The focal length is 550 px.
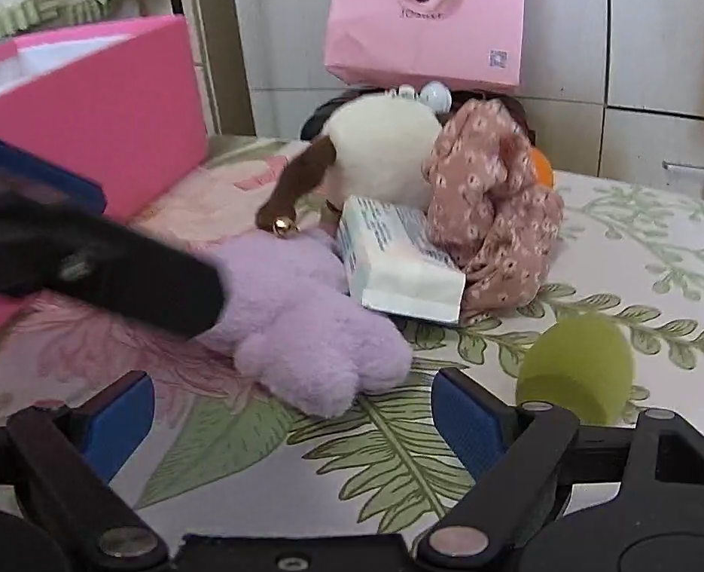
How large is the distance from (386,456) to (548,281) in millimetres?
127

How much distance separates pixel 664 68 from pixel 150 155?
88.0 centimetres

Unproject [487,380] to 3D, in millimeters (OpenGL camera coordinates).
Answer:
(53, -37, -212)

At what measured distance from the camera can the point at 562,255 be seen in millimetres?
280

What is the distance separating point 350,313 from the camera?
203 mm

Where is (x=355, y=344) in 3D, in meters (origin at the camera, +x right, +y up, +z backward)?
(0.001, -0.020, -0.193)

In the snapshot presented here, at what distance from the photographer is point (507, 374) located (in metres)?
0.215

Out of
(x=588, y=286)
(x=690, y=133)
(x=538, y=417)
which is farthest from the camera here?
(x=690, y=133)

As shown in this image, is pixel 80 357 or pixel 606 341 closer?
pixel 606 341

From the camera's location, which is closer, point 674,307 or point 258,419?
point 258,419

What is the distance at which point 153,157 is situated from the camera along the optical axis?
344 mm

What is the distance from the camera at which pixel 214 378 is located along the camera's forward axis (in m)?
0.221

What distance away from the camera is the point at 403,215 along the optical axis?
270mm

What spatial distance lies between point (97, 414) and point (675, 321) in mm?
240

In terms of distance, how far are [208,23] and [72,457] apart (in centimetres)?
130.0

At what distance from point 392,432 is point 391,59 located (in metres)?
0.742

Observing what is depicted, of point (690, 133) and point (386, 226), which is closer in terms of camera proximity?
point (386, 226)

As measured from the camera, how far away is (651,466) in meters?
0.074

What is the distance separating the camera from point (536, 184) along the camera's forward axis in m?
0.253

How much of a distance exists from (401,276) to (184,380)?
0.097 m

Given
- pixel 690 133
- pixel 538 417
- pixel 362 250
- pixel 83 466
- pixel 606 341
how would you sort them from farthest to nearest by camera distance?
pixel 690 133, pixel 362 250, pixel 606 341, pixel 538 417, pixel 83 466

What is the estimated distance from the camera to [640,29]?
795 mm

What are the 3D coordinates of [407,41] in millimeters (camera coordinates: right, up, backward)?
(92, 374, -806)
